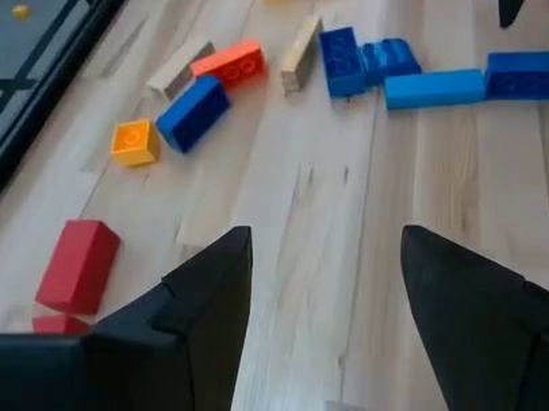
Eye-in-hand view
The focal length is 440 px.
<question>Looking at the small yellow block at (x=135, y=135), how wide is it? (Unit: centimeters) A rough figure will do. Return JSON.</question>
<answer>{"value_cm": 4}</answer>
<question>Check the length of the red block at (x=84, y=254). (Unit: centimeters) A rough figure will do. Return JSON.</question>
<answer>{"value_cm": 6}</answer>
<question>With the gripper opened to 2.2 centimeters, will the red block at (x=84, y=254) fit between the fingers? Return JSON.</question>
<answer>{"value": false}</answer>
<question>Do you think the red block at (x=84, y=254) or the long tan block at (x=298, y=64) is closer to the camera? Return JSON.</question>
<answer>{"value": "red block"}</answer>
